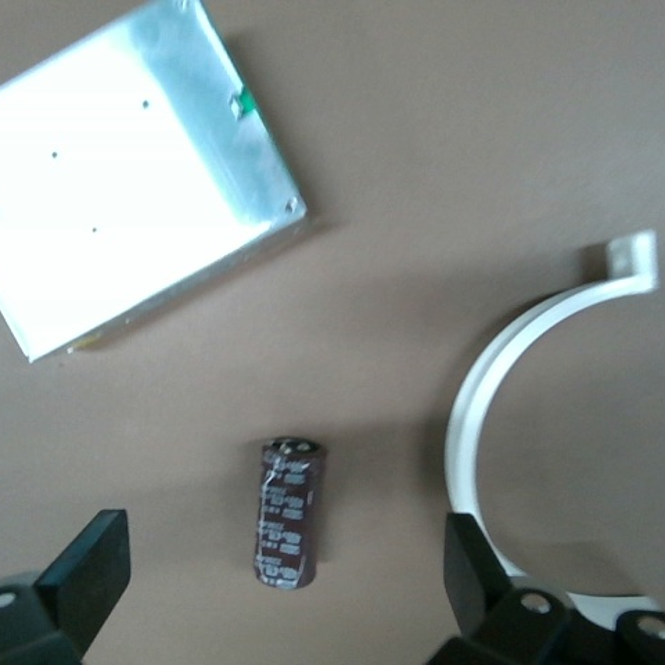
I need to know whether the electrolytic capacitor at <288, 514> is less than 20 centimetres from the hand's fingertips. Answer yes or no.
Yes.
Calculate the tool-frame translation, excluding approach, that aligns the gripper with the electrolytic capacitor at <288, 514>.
0.4 centimetres left and 2.1 centimetres down.
